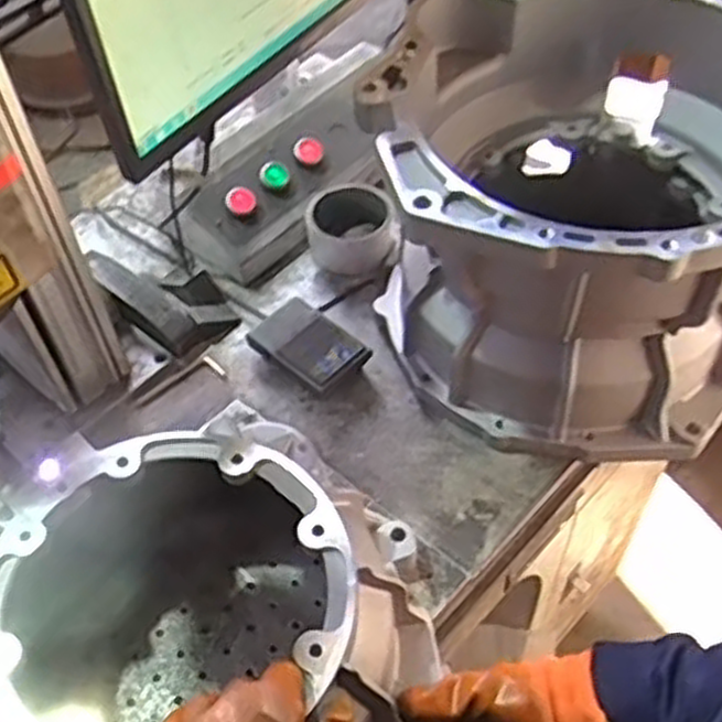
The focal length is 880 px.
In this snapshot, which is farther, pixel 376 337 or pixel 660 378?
pixel 376 337

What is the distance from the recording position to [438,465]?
2.491ft

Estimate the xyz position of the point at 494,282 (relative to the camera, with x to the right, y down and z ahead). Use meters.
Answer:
(0.093, -0.054, 0.627)

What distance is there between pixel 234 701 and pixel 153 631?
21.9 cm

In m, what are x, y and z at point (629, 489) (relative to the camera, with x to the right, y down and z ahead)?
(0.325, 0.158, 1.073)

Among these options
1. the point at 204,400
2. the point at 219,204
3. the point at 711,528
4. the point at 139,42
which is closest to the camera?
the point at 139,42

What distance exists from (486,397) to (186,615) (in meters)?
0.308

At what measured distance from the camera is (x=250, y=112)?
43.31 inches

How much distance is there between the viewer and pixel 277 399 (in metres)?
0.804

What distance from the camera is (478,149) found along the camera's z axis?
790mm

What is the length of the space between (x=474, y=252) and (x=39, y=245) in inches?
11.37

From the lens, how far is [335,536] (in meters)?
0.571

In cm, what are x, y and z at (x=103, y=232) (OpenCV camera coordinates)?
(-28.6, -14.1, 96.9)

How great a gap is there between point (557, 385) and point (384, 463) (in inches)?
6.32

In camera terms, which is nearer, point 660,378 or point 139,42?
point 139,42

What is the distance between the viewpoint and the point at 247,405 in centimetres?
80.0

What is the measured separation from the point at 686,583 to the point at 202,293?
1.280 m

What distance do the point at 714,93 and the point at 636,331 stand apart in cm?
24.1

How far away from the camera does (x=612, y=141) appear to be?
828mm

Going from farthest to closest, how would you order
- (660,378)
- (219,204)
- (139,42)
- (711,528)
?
(711,528)
(219,204)
(660,378)
(139,42)

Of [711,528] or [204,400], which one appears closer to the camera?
[204,400]

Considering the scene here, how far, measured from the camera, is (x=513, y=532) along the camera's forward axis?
0.719 m

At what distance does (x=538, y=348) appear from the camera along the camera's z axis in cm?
70.4
